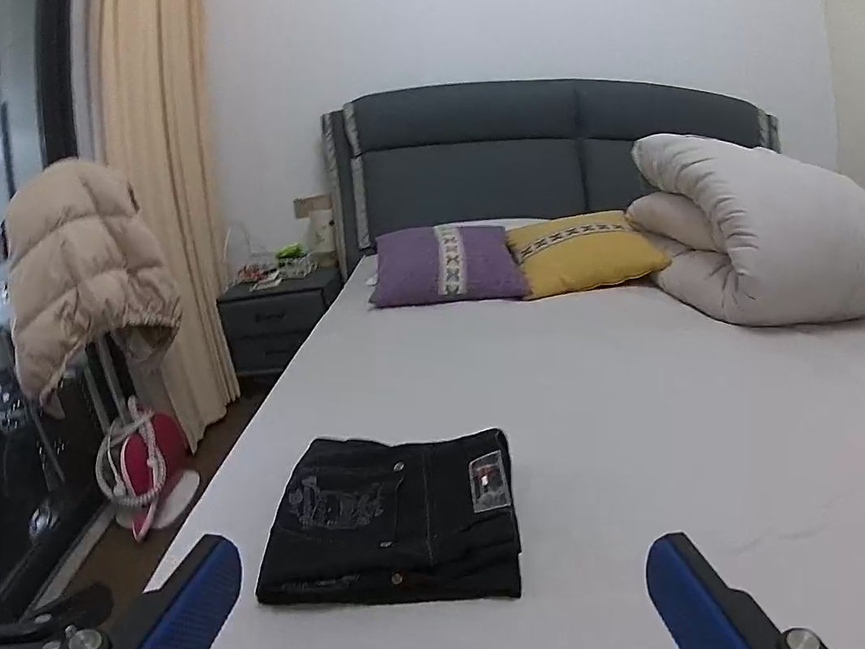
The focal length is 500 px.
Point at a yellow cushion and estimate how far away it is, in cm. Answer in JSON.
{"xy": [582, 253], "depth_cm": 130.1}
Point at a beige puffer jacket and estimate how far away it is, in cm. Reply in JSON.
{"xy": [88, 270], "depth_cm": 103.4}
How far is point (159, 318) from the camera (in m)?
1.305
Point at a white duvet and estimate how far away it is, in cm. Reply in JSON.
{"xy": [805, 245], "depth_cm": 84.5}
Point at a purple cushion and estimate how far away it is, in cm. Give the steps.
Location: (442, 263)
Edges: (377, 268), (513, 259)
Size in the image = √((513 − 377)² + (268 − 259)²) = 136 px
Real size ≈ 38.5 cm
Depth = focal length × real size / size in the image = 500 × 38.5 / 136 = 141.5 cm
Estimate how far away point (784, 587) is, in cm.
36.8
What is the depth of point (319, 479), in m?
0.558
